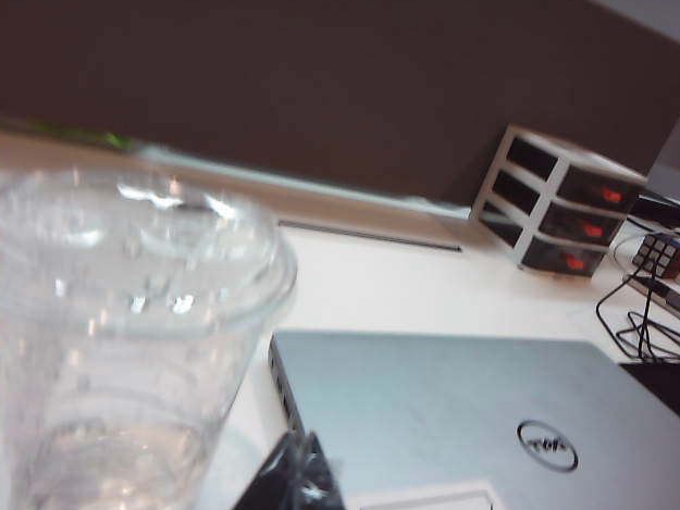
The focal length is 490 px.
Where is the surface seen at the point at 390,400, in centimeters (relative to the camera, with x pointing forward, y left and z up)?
(30.8, -3.1, -9.1)

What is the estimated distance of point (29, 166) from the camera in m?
0.496

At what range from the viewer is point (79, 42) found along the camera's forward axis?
528 mm

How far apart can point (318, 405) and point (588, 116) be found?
0.673 metres

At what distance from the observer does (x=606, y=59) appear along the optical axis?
2.318 feet

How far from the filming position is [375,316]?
43.8cm

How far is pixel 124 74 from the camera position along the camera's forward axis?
1.821ft

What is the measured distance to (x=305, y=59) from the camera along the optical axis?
598 millimetres

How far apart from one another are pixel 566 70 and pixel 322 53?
1.169ft

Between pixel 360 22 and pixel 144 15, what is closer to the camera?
pixel 144 15

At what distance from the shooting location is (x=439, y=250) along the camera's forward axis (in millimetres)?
640

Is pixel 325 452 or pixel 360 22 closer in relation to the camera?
pixel 325 452

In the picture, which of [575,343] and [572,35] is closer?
[575,343]

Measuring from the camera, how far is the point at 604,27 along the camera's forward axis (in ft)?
2.235

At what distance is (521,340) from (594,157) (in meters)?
0.399

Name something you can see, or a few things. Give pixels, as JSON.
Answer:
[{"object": "cup", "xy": [123, 320]}]

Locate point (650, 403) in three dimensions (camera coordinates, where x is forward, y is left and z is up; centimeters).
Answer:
(39.9, -25.2, -12.1)

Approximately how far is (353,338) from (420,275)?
0.212 m
